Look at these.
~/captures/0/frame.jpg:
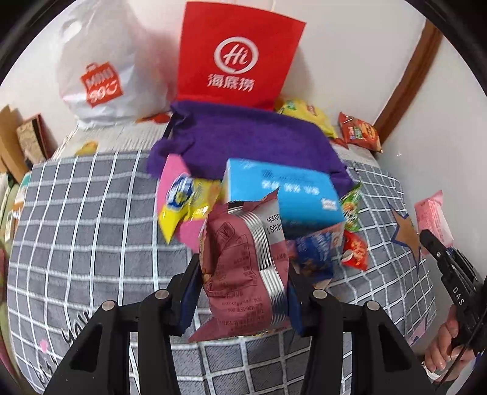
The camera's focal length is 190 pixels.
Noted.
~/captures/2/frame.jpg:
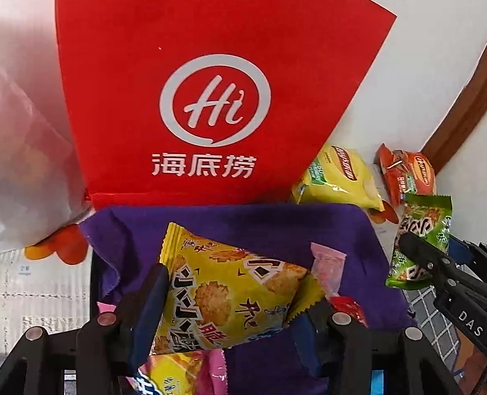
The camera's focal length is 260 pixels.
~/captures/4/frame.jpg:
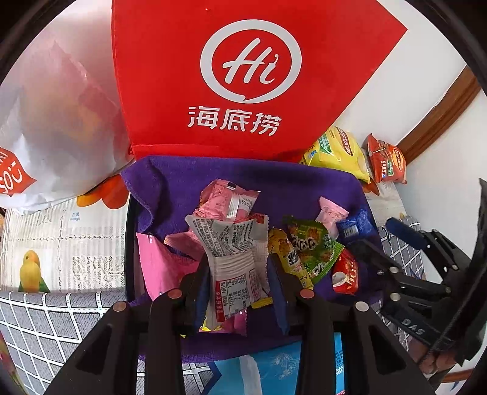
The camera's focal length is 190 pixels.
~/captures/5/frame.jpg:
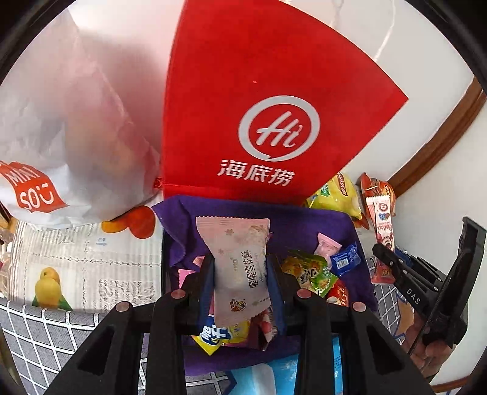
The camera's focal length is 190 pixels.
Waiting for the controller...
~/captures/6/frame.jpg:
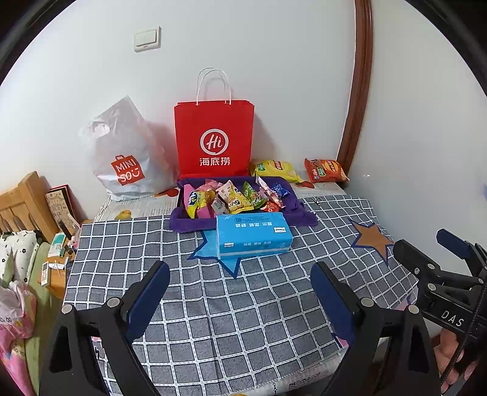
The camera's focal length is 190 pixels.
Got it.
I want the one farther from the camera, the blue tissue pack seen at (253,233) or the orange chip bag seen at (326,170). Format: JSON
{"estimate": "orange chip bag"}
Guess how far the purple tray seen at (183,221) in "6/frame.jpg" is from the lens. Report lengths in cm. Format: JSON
{"estimate_cm": 42.3}
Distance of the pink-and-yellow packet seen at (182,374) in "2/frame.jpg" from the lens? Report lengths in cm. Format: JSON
{"estimate_cm": 12.9}
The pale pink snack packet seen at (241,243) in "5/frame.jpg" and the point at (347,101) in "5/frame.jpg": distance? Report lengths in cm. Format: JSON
{"estimate_cm": 16.2}
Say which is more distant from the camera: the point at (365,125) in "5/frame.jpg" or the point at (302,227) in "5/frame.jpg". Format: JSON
{"estimate": "point at (302,227) in \"5/frame.jpg\""}
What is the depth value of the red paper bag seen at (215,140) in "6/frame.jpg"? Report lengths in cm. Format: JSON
{"estimate_cm": 52.4}
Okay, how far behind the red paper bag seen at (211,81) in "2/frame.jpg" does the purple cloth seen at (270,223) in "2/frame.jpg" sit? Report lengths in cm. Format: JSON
{"estimate_cm": 13.3}
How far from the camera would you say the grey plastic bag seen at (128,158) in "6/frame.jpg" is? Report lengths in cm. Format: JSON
{"estimate_cm": 44.9}
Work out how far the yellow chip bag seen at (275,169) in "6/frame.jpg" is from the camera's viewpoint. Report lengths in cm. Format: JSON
{"estimate_cm": 65.2}
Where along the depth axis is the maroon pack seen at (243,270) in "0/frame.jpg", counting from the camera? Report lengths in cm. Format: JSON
{"estimate_cm": 8.8}
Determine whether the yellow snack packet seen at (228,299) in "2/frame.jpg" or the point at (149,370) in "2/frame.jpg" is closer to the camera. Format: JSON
{"estimate": "yellow snack packet seen at (228,299) in \"2/frame.jpg\""}
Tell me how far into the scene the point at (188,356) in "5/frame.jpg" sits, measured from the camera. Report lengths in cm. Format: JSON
{"estimate_cm": 14.3}
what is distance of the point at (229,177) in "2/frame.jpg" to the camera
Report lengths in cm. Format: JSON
{"estimate_cm": 25.0}
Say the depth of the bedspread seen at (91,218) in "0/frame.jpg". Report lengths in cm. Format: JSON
{"estimate_cm": 19.7}
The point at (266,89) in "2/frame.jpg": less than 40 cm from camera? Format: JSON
{"estimate": true}
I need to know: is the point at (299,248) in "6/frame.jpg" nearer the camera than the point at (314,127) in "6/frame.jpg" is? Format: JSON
{"estimate": true}
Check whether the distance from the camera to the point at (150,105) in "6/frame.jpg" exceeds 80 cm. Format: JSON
{"estimate": false}
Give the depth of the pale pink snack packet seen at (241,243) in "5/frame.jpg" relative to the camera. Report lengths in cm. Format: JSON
{"estimate_cm": 12.2}
